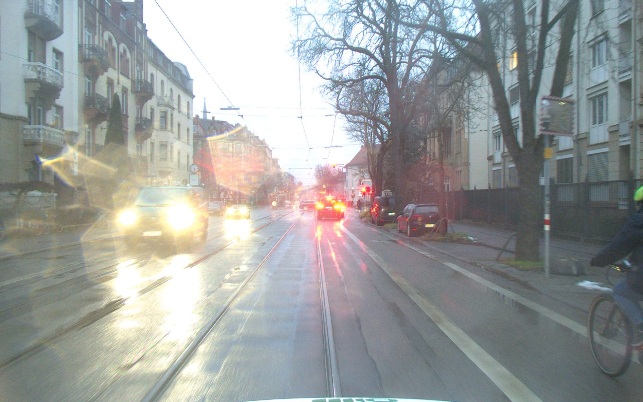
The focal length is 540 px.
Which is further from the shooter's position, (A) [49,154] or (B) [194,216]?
(A) [49,154]

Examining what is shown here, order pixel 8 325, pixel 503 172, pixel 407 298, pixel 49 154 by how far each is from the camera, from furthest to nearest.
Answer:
pixel 503 172
pixel 49 154
pixel 407 298
pixel 8 325

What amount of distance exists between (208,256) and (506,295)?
8.33 meters

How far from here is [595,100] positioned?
29.7 m

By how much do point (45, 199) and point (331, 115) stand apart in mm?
15427

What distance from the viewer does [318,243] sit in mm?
19354

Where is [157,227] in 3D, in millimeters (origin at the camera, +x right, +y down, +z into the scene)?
(-5277, 880, 16882)

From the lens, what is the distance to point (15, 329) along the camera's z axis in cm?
640

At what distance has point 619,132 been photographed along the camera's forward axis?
2673cm

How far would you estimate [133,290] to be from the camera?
30.0 ft

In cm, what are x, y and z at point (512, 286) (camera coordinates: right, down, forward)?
(348, 158, 1014)

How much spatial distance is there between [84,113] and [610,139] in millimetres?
34697

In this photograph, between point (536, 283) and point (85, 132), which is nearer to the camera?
point (536, 283)

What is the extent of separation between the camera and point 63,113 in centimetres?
3671

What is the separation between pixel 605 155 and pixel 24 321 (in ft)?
92.8

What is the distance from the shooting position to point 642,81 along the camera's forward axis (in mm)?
24884

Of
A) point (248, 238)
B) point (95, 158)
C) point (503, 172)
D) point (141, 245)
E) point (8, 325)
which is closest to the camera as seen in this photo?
point (8, 325)

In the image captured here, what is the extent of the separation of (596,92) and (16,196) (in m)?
30.0

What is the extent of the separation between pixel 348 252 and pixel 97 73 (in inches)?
1328

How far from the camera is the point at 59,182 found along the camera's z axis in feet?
99.6

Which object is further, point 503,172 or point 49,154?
point 503,172

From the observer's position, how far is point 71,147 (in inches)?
1458

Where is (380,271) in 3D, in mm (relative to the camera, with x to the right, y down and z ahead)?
(1169, 1522, 11707)
